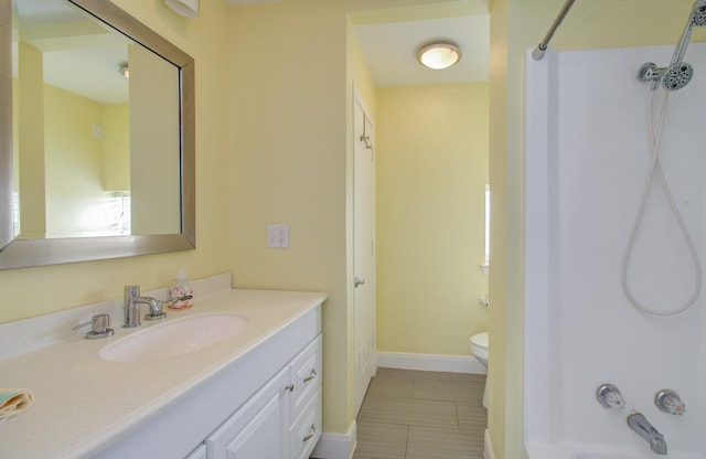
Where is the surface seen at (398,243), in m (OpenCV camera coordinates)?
(0.40, 0.12, 2.94)

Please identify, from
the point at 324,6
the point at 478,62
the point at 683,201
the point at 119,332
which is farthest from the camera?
the point at 478,62

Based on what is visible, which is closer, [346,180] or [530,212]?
[530,212]

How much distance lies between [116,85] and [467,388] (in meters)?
2.78

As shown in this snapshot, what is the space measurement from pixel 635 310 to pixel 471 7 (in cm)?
158

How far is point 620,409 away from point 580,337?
0.32m

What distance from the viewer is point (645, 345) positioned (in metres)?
1.37

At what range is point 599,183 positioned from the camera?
1.38 m

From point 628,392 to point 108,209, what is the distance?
2.10m

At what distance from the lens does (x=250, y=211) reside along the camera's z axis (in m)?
1.85

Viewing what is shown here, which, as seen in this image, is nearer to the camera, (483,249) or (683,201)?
(683,201)

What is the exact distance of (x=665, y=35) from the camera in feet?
4.43

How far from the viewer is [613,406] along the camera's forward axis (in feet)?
4.46

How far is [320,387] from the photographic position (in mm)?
1736

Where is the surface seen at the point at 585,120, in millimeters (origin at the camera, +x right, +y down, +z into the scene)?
(944, -442, 1379)

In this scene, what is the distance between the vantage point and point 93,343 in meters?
1.00

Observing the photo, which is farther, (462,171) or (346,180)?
(462,171)

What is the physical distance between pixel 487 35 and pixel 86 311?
2470mm

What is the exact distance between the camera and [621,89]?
1.36 m

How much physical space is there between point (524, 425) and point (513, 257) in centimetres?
68

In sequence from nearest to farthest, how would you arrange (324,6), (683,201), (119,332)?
(119,332) → (683,201) → (324,6)

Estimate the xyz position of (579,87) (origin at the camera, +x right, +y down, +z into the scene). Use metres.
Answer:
(0.92, -0.58, 1.38)

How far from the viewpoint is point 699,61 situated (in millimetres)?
1325
